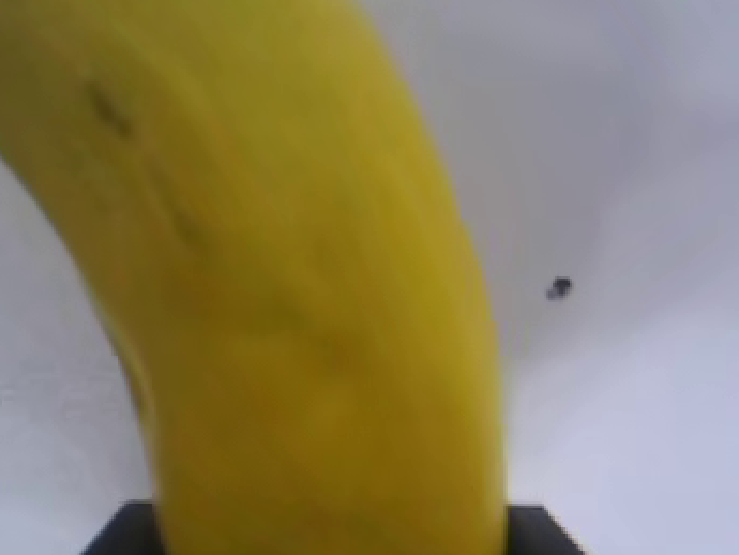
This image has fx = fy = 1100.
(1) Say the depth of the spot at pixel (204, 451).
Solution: 99mm.
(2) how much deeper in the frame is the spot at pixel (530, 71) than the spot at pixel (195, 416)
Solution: 30mm.
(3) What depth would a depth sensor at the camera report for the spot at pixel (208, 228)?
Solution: 97mm.
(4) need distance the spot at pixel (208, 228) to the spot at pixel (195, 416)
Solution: 17mm.
